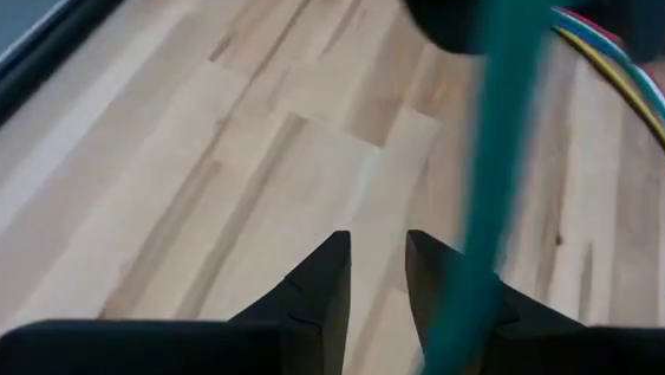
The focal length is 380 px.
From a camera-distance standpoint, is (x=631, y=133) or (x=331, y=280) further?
(x=631, y=133)

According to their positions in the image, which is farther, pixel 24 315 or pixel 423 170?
pixel 423 170

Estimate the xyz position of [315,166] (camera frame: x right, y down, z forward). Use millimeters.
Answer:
(-14, -18, 317)

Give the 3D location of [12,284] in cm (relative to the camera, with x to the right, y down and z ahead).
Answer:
(-21.0, 6.3, 25.0)

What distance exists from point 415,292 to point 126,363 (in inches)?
2.75

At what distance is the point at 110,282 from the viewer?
0.260 meters

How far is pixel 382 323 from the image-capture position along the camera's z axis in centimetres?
27.7

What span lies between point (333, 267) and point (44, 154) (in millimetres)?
303

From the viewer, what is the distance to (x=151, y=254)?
271mm

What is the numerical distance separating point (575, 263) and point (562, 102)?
17.0 cm

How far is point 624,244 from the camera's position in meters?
0.335

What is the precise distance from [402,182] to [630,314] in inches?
8.49

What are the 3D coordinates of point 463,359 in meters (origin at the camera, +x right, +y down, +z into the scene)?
(0.023, 0.030, 0.066)

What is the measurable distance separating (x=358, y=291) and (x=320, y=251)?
0.205 metres

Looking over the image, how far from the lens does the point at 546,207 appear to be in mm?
337

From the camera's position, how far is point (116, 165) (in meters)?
0.292

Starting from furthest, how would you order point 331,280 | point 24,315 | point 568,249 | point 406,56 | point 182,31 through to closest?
point 406,56 > point 182,31 > point 568,249 > point 24,315 > point 331,280

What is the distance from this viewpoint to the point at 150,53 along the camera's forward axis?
13.16 inches

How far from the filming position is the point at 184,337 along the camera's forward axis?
3.5 cm

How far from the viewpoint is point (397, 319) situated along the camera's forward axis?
27.9cm

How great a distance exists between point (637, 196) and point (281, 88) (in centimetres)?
35.0

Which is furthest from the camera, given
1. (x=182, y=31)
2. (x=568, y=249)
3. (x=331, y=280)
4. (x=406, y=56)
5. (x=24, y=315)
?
(x=406, y=56)

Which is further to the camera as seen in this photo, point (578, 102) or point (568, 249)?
point (578, 102)
